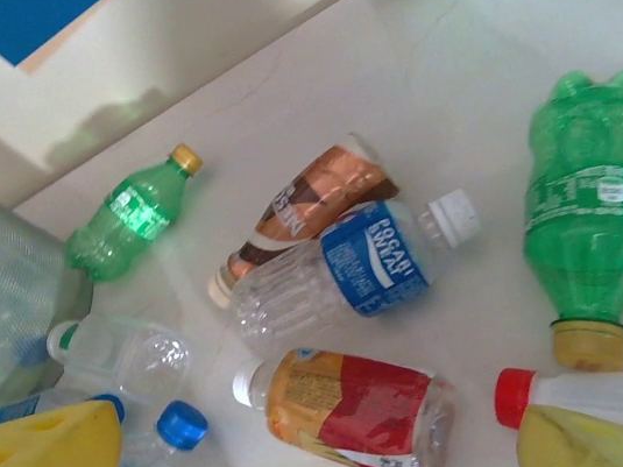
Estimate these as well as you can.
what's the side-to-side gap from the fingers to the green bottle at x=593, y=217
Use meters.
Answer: right by 0.127
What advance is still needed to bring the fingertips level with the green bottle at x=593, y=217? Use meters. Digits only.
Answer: 0.130
